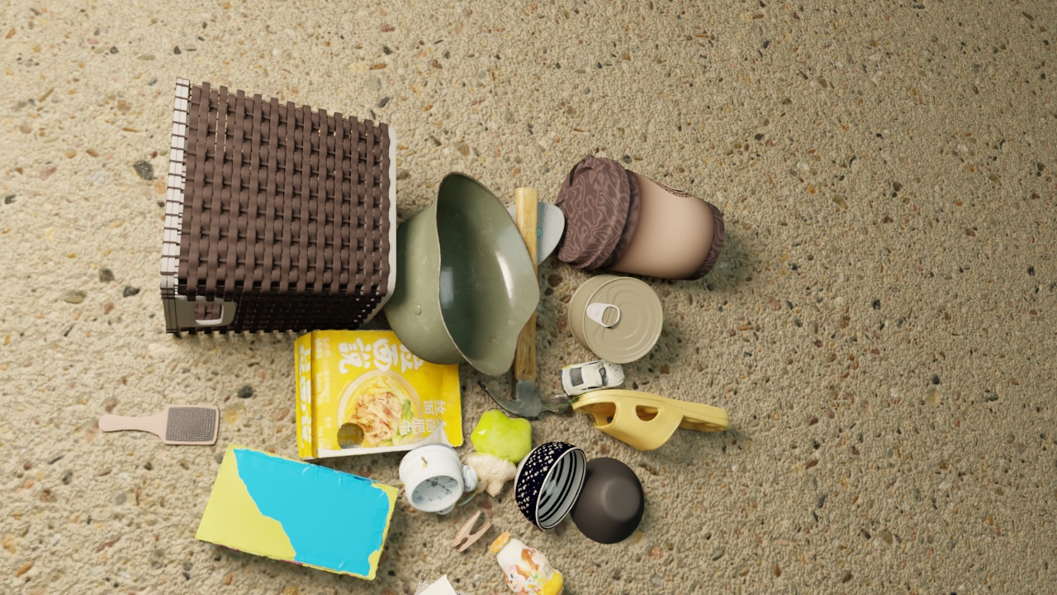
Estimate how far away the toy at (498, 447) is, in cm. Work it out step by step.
Opposite edges: (494, 409), (494, 497)
True span across the line of sight: about 12.3 cm
Span in the image = 497 - 409 = 88 px
Focal length: about 760 px
Depth = focal length * true span / span in the image = 760 * 12.3 / 88 = 106.2 cm
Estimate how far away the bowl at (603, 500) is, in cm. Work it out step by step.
Opposite edges: (607, 457), (607, 543)
True span across the line of sight: about 12.5 cm
Span in the image = 543 - 457 = 86 px
Depth = focal length * true span / span in the image = 760 * 12.5 / 86 = 110.5 cm
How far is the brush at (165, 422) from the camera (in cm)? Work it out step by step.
Opposite edges: (98, 424), (218, 424)
True span across the line of sight: about 15.0 cm
Span in the image = 218 - 98 = 120 px
Depth = focal length * true span / span in the image = 760 * 15.0 / 120 = 95.0 cm
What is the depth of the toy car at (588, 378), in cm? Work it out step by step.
Opposite edges: (561, 382), (623, 370)
True span across the line of sight: about 9.6 cm
Span in the image = sqrt((623 - 561)^2 + (382 - 370)^2) = 63 px
Depth = focal length * true span / span in the image = 760 * 9.6 / 63 = 115.8 cm
